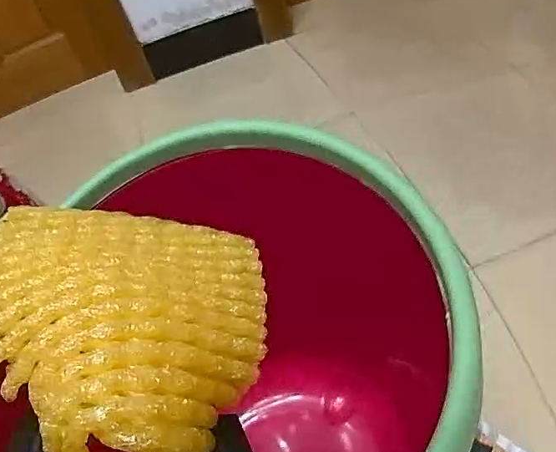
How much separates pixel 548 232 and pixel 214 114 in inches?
33.33

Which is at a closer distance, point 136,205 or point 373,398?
point 136,205

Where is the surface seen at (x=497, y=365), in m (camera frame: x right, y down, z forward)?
(0.345, 0.193, 0.719)

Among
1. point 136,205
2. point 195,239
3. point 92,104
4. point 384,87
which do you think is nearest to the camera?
point 195,239

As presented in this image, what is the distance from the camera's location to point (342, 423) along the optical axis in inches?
14.94

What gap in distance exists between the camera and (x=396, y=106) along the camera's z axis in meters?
1.201

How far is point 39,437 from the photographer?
89 millimetres

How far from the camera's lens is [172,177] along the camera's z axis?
11.03 inches

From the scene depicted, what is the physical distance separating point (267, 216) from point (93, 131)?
121.3cm

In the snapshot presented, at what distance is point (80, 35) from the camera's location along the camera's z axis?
1486 millimetres

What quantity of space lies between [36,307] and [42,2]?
1.594 metres

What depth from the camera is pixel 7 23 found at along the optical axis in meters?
1.377

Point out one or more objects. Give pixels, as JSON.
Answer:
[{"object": "yellow foam net", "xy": [128, 325]}]

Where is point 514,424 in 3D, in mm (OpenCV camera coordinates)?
(357, 259, 650)

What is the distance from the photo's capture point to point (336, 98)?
1.260m

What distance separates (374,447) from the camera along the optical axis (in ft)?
1.194

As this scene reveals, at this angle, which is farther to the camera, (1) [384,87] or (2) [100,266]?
(1) [384,87]

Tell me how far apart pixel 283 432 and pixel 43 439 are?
32.6 cm
